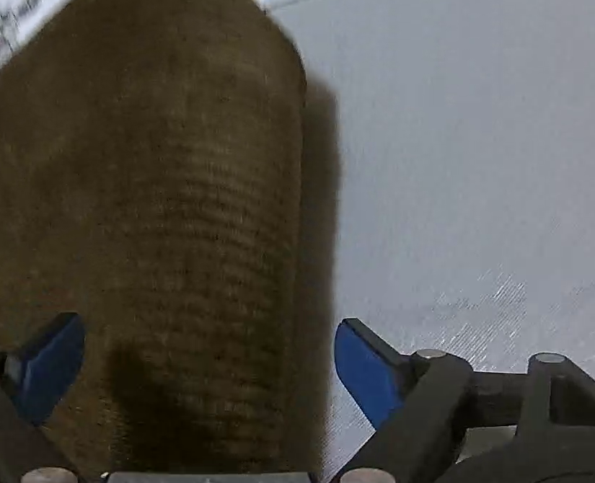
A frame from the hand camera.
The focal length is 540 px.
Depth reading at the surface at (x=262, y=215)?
0.190 metres.
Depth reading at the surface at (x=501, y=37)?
0.246 metres.
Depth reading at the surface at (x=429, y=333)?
0.214 metres.
